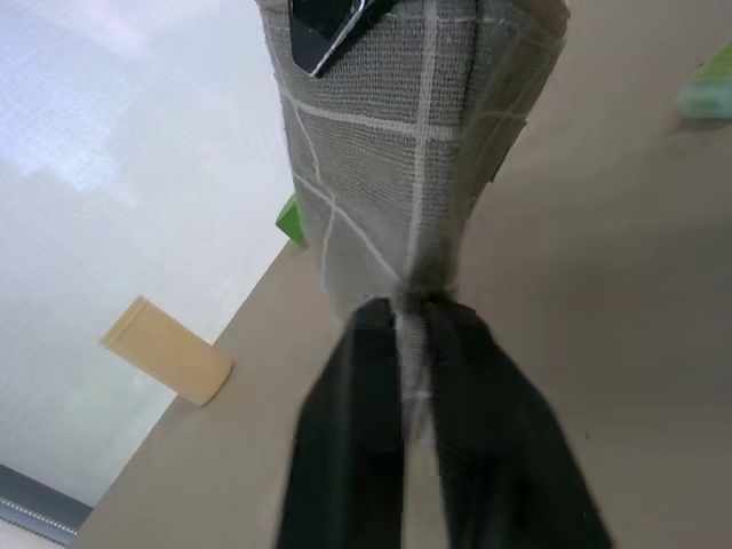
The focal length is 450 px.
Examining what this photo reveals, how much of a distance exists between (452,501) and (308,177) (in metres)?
0.094

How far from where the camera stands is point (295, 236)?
60.8 centimetres

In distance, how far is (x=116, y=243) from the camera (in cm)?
71.3

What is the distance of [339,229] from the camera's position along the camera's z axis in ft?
0.421

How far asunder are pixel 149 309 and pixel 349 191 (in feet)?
1.369

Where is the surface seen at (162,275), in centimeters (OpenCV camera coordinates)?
(-33.8, -0.7, 74.4)

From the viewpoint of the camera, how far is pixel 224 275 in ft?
2.596

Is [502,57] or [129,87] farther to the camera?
[129,87]

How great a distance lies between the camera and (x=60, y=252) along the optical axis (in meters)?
0.680

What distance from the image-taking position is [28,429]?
2.192 feet

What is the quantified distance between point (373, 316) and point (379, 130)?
35 millimetres

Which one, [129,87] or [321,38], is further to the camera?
[129,87]

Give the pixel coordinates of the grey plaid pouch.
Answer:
(395, 150)

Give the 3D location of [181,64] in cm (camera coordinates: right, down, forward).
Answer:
(-30.8, -35.6, 73.9)

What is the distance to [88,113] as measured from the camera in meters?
0.682

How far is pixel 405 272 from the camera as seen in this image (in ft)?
0.332

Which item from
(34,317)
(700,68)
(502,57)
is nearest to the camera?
(502,57)

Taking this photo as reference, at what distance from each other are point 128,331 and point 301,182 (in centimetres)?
38.6
